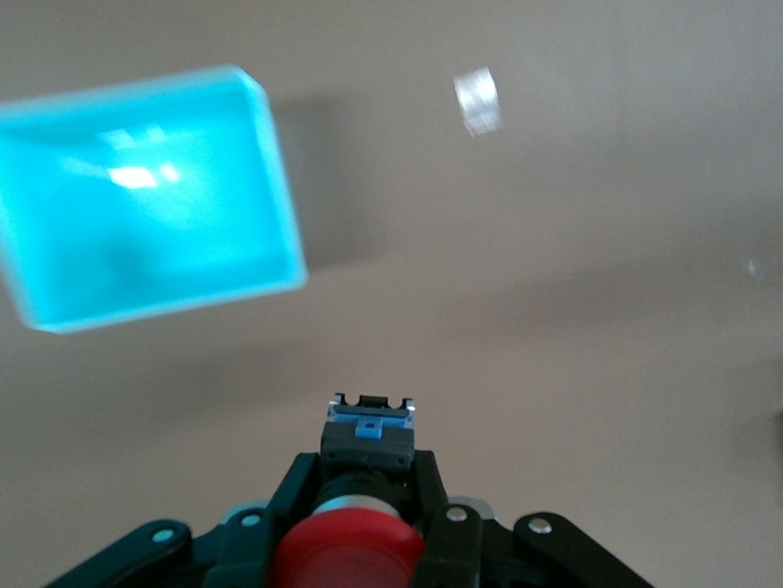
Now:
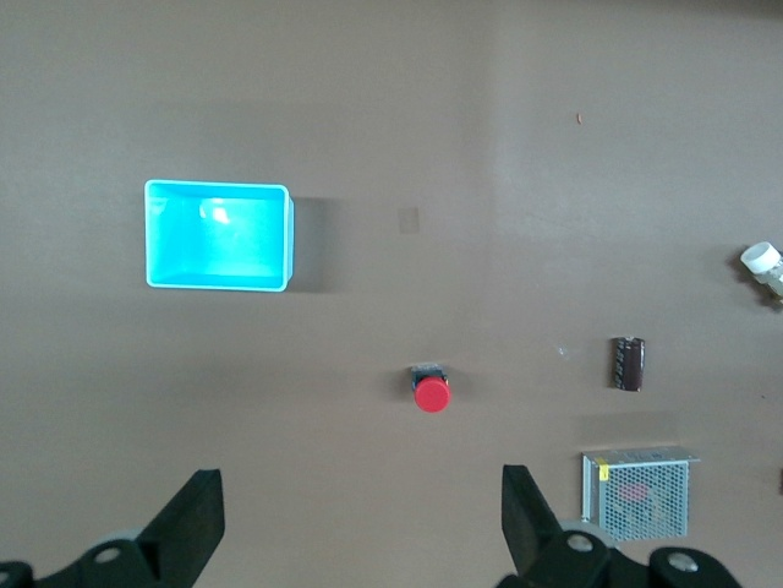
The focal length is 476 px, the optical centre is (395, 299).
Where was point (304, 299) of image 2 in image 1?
[331, 281]
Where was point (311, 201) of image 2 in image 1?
[301, 105]
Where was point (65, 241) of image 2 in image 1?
out of view
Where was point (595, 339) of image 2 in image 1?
out of view
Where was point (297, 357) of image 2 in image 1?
[341, 373]
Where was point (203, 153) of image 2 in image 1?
[74, 53]
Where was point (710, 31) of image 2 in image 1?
out of view
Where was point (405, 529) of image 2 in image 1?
hidden
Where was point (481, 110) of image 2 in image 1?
out of view
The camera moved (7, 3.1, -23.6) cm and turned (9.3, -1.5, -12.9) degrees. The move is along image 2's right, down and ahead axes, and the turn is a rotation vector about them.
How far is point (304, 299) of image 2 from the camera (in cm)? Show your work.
Same point in image 1: (331, 281)
Lens distortion: small
Corrected for the turn = (331, 281) rotated by (-9.3, 1.5, 12.9) degrees = (340, 345)
Parallax in y = 345 - 299 = 46 px
Pixels from centre = 345 - 299 = 46 px
Depth = (focal length * move down - pixels from centre * move ahead) / parallax = (476 * 3.1 - 46 * (-23.6)) / 46 = (1475.6 - (-1085.6)) / 46 = 2561.2 / 46 = 55.7 cm
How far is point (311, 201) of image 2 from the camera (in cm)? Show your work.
Same point in image 1: (301, 105)
Lens distortion: small
Corrected for the turn = (301, 105) rotated by (-9.3, 1.5, 12.9) degrees = (353, 177)
Parallax in x = 353 - 311 = 42 px
Pixels from centre = 353 - 395 = -42 px
Depth = (focal length * move right - pixels from centre * move ahead) / parallax = (476 * 7 - (-42) * (-23.6)) / 42 = (3332 - 991.2) / 42 = 2340.8 / 42 = 55.7 cm
